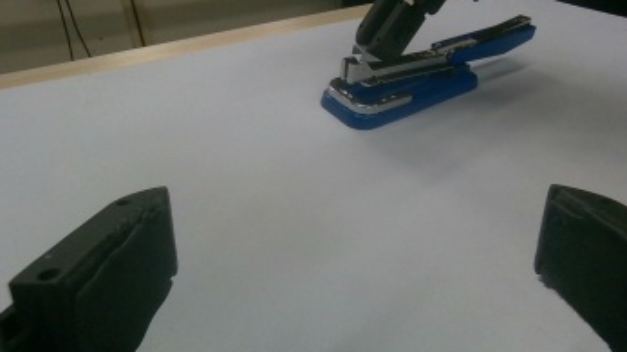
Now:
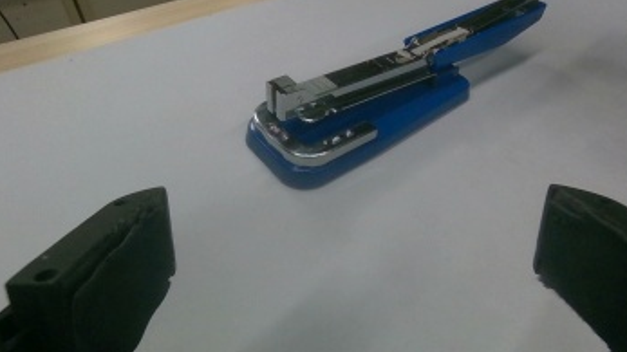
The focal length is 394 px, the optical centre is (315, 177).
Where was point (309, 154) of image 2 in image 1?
[367, 105]
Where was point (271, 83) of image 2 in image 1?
[346, 59]
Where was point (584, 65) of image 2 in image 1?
[567, 72]
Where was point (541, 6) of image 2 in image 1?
[531, 28]
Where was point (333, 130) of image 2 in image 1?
[382, 94]
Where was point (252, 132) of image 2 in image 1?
[326, 97]
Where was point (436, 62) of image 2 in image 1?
[453, 59]
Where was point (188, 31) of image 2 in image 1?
[271, 42]
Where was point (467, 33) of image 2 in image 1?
[475, 42]
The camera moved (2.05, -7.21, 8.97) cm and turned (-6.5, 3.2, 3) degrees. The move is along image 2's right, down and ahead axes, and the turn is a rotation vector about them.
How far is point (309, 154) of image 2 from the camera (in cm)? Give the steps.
In image 1: (367, 105)
Lens distortion: small
With the camera's turn undone = (367, 105) rotated by (6.5, -3.2, -3) degrees = (341, 56)
Shift in y = 56 − 154 = -98 px
Pixels from centre = 56 − 177 = -121 px
Depth = (focal length × move down − pixels from centre × move ahead) ÷ shift = (394 × (-7.21) − (-121) × 8.97) ÷ (-98) = (-2840.74 − (-1085.37)) ÷ (-98) = -1755.37 ÷ (-98) = 17.9 cm
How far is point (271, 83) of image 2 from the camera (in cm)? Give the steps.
In image 1: (346, 59)
Lens distortion: small
With the camera's turn undone = (346, 59) rotated by (6.5, -3.2, -3) degrees = (317, 8)
Shift in y = 8 − 83 = -75 px
Pixels from centre = 8 − 177 = -169 px
Depth = (focal length × move down − pixels from centre × move ahead) ÷ shift = (394 × (-7.21) − (-169) × 8.97) ÷ (-75) = (-2840.74 − (-1515.93)) ÷ (-75) = -1324.81 ÷ (-75) = 17.7 cm
